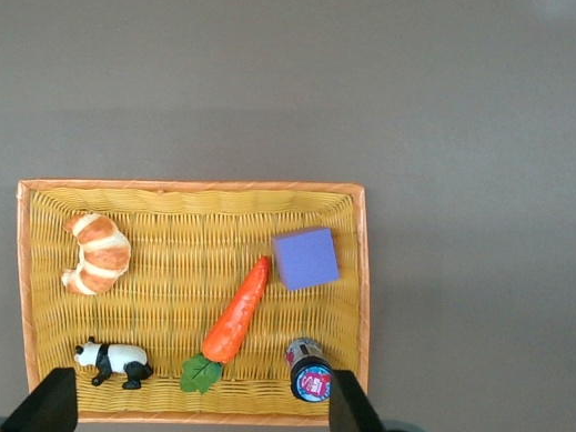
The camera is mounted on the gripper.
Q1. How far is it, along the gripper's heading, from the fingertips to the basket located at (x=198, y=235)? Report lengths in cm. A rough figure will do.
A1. 39

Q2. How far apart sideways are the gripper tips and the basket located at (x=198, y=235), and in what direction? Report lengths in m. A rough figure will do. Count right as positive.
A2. -0.03

